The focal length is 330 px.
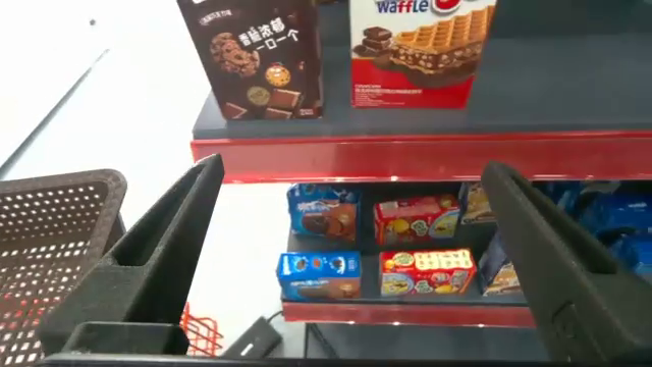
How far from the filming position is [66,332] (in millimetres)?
64

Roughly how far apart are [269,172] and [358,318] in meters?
0.39

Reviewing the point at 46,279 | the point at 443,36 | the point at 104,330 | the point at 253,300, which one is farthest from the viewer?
the point at 253,300

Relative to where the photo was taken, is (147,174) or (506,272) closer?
(506,272)

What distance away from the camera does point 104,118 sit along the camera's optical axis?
1.53 metres

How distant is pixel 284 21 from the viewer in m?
0.22

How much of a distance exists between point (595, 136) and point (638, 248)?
0.36 m

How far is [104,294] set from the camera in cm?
7.2

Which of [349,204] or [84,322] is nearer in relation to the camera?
[84,322]

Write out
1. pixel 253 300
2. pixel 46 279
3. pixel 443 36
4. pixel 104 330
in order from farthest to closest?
1. pixel 253 300
2. pixel 46 279
3. pixel 443 36
4. pixel 104 330

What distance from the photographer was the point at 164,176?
52.85 inches

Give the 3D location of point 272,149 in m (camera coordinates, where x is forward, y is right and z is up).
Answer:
(0.281, -0.044, 0.033)

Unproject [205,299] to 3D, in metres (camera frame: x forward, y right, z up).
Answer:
(1.073, -0.388, -0.359)

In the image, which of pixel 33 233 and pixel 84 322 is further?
pixel 33 233

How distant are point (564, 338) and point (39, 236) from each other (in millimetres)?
478

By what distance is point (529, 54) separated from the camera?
1.051 feet

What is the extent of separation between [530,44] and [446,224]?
34.4 cm

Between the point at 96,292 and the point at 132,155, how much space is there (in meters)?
1.55

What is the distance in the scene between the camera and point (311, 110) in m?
0.28

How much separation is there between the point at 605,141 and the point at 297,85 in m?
0.25

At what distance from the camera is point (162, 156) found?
4.648 ft

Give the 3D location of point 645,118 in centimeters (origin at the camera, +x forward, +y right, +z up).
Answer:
(25.9, 25.2, 5.5)

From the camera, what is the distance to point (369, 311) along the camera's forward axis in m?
0.56
